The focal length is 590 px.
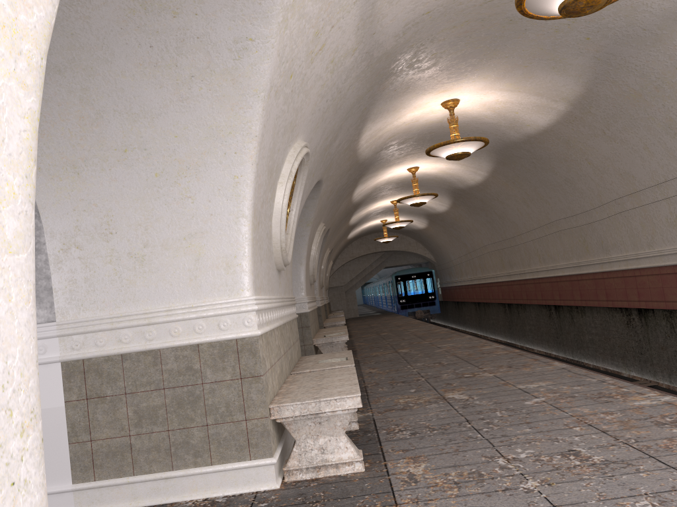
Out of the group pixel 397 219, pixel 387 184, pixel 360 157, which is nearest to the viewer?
pixel 360 157

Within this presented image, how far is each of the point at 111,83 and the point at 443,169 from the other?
11.8 meters

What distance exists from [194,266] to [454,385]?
3.82 m

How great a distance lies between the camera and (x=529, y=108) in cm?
941

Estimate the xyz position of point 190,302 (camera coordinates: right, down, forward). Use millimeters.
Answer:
(-965, 322, 3830)

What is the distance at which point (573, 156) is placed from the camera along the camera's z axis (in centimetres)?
1020

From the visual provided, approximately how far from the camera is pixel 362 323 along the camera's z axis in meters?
22.9

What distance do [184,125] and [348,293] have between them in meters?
27.4

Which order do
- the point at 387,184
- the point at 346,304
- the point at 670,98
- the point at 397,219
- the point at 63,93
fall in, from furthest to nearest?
the point at 346,304, the point at 397,219, the point at 387,184, the point at 670,98, the point at 63,93

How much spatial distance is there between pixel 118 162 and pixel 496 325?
17.9m

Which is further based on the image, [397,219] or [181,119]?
[397,219]

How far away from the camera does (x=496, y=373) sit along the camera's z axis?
701cm

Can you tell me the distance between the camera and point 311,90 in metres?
4.88

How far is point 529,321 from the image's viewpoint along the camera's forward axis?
1627 centimetres

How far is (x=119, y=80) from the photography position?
3.39 metres

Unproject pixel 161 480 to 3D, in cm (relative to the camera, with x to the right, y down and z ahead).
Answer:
(-113, 145, 374)

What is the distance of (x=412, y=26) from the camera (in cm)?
592

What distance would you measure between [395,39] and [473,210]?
1190 centimetres

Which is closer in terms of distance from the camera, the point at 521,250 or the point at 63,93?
the point at 63,93

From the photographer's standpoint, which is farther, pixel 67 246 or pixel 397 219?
pixel 397 219

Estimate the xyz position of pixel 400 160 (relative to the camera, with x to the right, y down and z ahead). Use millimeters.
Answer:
(1360, -2058, 12899)

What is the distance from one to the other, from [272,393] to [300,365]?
77.8 inches

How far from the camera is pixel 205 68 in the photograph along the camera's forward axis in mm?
3390
